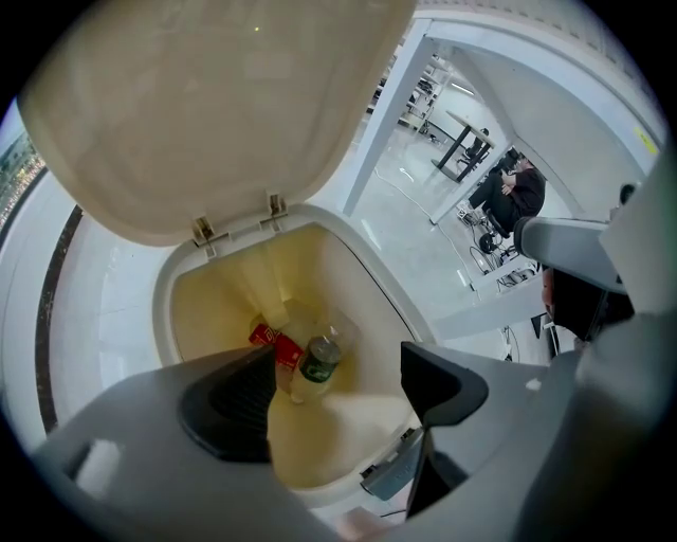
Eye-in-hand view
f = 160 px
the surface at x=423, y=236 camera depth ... 875 mm
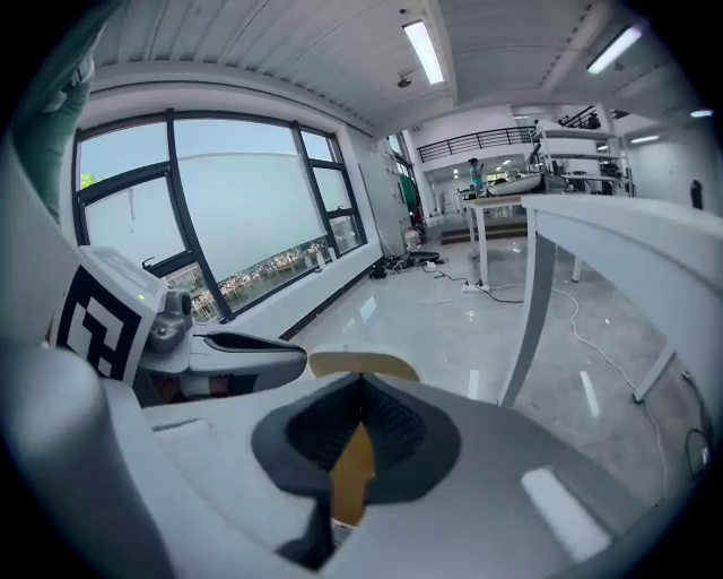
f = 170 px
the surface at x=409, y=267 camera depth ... 2370 mm
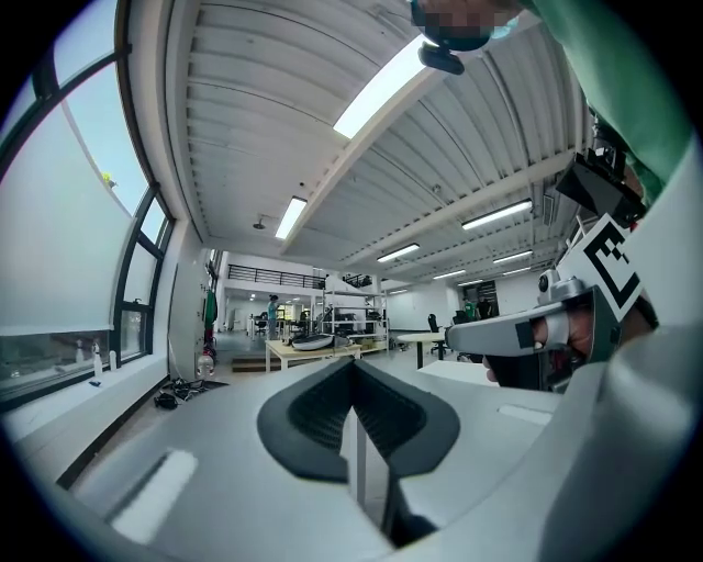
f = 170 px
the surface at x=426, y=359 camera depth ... 3643 mm
